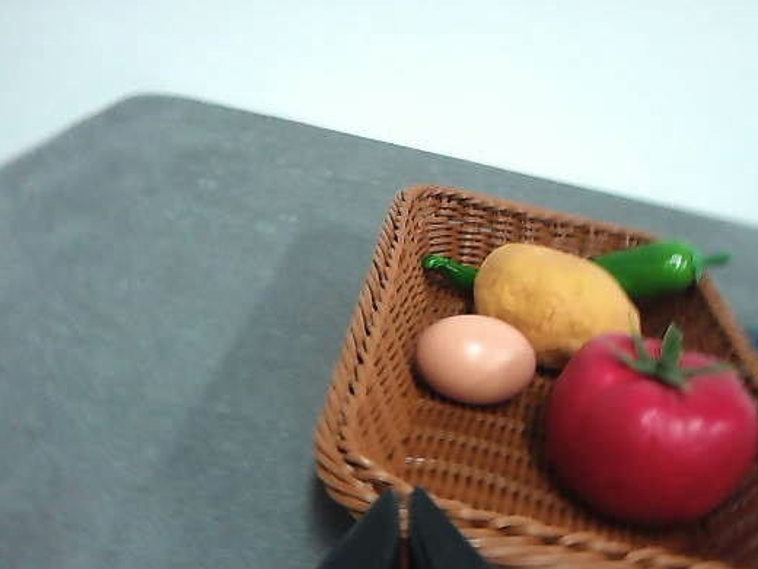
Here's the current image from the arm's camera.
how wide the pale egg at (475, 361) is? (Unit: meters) approx. 0.060m
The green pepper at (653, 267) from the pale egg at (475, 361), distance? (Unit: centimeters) approx. 14.5cm
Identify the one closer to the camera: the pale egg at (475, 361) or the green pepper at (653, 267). the pale egg
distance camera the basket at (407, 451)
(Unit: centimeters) approx. 29.2cm
